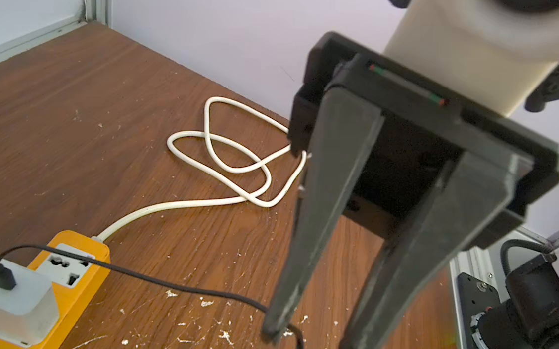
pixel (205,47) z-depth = 613 millimetres
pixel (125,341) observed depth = 300 millimetres
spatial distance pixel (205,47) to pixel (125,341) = 469 millimetres
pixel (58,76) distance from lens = 505 millimetres
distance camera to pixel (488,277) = 521 millimetres
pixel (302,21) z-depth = 545 millimetres
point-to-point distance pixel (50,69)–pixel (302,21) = 382 millimetres
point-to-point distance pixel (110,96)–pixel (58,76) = 74 millimetres
